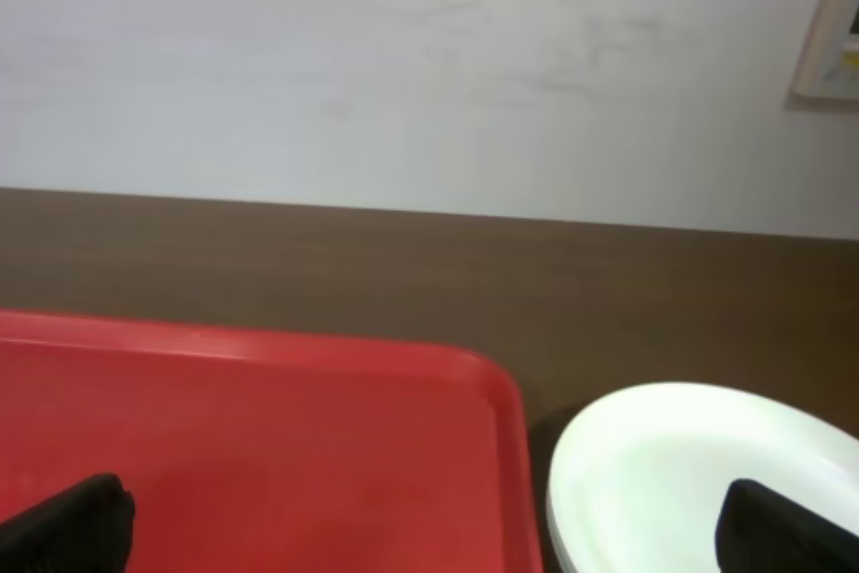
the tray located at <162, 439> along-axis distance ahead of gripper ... 19.5 cm.
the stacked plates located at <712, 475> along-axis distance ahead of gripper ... 18.2 cm.
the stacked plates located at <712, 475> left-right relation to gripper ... Right.
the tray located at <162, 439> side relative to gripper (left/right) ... Left.
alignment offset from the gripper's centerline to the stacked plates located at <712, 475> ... Right 15.3 cm, down 15.7 cm.
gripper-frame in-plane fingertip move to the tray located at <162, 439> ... Left 14.2 cm, down 14.5 cm.
